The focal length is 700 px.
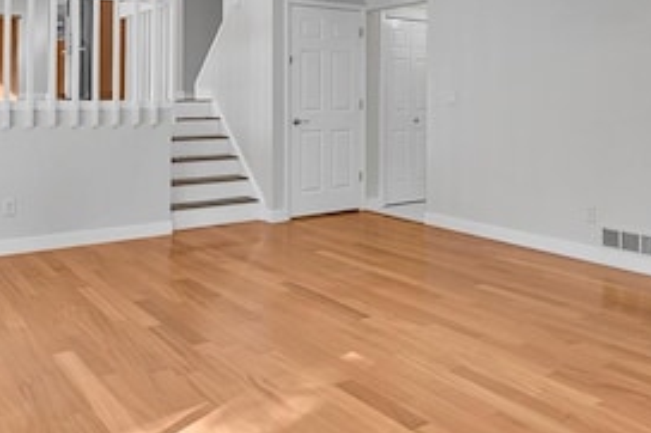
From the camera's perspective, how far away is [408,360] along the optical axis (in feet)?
10.8

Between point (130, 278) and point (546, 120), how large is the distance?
320cm

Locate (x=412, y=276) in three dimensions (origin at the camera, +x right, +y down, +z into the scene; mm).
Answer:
(606, 377, 4733)

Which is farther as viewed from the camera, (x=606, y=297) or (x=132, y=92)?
(x=132, y=92)

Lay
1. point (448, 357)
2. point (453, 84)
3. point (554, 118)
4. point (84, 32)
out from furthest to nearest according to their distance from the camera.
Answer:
point (84, 32)
point (453, 84)
point (554, 118)
point (448, 357)

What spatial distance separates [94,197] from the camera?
6014 millimetres

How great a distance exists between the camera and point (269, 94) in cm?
672

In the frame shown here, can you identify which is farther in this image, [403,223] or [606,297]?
[403,223]

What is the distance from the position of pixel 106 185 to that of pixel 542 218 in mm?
3555

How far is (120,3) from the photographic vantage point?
21.3 feet

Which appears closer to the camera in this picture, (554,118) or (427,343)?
(427,343)

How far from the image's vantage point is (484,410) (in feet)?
8.98

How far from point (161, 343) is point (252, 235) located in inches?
105

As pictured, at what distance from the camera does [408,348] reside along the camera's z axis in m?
3.42

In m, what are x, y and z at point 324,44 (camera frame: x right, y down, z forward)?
(0.01, -1.76, 6.92)

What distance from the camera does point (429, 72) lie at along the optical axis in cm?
638

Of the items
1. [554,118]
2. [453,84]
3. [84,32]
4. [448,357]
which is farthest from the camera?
[84,32]

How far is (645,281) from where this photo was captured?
14.6 ft

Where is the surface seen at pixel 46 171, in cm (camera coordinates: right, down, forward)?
(-213, -40, 579)

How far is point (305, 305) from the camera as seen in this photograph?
4.19 meters

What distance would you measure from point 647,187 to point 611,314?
1.20m

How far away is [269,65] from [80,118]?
69.7 inches

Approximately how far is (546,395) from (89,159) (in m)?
4.33
